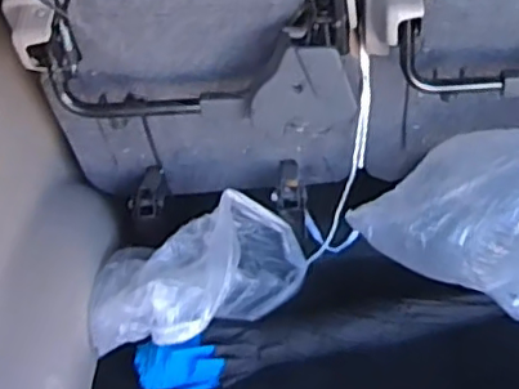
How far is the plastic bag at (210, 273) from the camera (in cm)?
116.7
